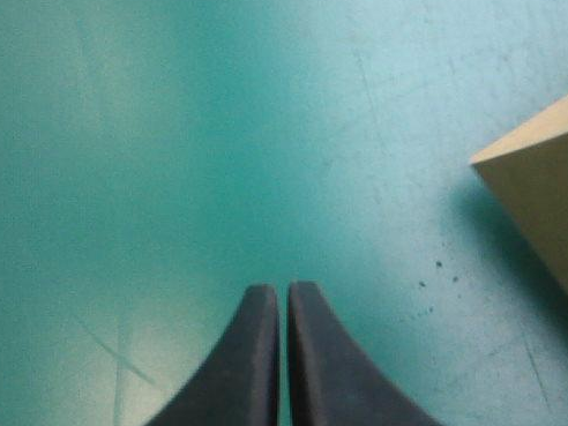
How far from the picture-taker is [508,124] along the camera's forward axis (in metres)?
0.30

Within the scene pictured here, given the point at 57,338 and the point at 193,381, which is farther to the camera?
the point at 57,338

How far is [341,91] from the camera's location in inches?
12.52

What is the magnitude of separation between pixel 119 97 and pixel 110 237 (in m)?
0.08

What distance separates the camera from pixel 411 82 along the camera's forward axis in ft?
1.02

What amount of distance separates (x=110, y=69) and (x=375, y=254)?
193 mm

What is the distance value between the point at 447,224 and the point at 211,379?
0.24m

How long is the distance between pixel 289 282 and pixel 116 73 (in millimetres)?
164

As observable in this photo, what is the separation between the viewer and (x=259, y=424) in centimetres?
7.2

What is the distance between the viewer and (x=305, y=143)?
0.32 meters

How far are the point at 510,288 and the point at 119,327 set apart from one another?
0.684 feet

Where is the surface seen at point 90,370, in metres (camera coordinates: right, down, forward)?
(-0.106, 0.086, 0.321)

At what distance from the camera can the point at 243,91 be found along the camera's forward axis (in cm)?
32.7

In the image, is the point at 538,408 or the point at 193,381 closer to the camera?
the point at 193,381

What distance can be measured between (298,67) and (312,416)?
272mm

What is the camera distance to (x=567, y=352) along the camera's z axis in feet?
0.93

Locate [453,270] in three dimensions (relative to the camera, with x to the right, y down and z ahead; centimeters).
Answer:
(8.7, 2.9, 29.8)

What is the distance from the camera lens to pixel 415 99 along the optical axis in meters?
0.31

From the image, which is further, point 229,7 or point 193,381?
point 229,7

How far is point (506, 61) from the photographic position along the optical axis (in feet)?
1.00

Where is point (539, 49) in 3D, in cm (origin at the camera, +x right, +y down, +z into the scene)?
(13.6, -8.8, 30.4)
